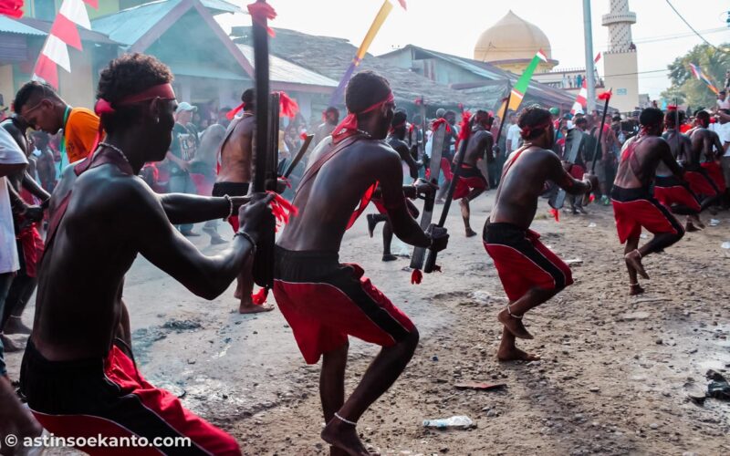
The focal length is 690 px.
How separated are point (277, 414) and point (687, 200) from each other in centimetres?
691

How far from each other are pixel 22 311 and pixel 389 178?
3614mm

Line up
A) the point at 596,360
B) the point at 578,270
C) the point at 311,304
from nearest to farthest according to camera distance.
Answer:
the point at 311,304 < the point at 596,360 < the point at 578,270

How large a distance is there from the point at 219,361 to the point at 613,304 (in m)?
3.87

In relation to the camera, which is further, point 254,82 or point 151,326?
point 151,326

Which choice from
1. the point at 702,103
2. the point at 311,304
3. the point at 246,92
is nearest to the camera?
the point at 311,304

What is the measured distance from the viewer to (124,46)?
1315 cm

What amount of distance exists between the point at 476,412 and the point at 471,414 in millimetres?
44

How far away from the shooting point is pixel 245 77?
54.2 feet

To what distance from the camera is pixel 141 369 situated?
15.0 feet

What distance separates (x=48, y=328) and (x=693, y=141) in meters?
11.5

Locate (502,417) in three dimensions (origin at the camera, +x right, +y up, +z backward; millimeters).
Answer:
(813, -1121, -4062)

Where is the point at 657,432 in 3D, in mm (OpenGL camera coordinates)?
(1597, -1119, -3746)

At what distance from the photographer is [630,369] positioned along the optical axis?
4.77 metres

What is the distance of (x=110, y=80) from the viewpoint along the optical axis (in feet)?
7.18

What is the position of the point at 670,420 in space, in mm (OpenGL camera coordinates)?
(1738, -1099, -3906)

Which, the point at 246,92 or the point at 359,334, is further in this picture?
the point at 246,92

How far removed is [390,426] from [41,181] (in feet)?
29.0

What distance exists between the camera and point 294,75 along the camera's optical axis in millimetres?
18047

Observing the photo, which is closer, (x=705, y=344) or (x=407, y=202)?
(x=407, y=202)

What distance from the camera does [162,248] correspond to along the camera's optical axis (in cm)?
208

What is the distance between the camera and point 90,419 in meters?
2.11

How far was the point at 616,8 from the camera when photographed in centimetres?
4081
